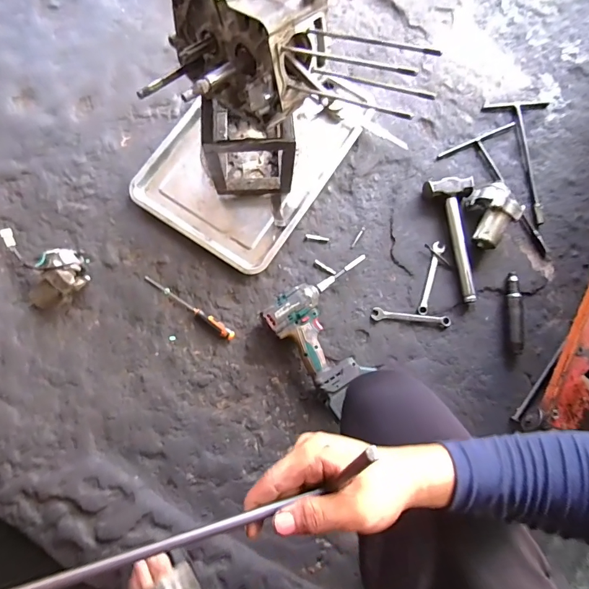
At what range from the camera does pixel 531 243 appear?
0.821 m

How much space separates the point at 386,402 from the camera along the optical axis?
0.505 metres

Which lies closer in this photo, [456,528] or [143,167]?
[456,528]

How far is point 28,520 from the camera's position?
2.189 ft

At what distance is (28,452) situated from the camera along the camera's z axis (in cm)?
69.1

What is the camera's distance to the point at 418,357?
2.523 feet

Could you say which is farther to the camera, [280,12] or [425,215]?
[425,215]

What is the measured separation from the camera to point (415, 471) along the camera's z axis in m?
0.311

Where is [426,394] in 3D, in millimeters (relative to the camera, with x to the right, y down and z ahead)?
(173, 131, 508)

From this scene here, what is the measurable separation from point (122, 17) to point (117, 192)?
17.74 inches

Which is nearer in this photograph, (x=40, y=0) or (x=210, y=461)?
(x=210, y=461)

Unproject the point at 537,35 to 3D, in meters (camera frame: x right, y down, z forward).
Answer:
(0.576, -0.614, 0.923)

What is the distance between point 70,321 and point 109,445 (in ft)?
0.855

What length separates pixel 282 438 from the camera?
2.409ft

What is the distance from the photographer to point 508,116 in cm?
88.5

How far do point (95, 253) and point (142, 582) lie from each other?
1.971 ft

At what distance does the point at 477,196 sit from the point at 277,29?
1.790 ft

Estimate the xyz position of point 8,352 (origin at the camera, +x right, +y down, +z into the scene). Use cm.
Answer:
(-56.1, 11.5, 73.5)

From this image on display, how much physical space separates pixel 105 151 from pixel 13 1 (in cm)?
47.8

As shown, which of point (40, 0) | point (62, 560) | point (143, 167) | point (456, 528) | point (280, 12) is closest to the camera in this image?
point (456, 528)

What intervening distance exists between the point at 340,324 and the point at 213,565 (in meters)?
0.486

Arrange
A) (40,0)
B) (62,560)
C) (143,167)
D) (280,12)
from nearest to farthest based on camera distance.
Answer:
(280,12) < (62,560) < (143,167) < (40,0)

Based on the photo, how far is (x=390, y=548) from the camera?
16.91 inches
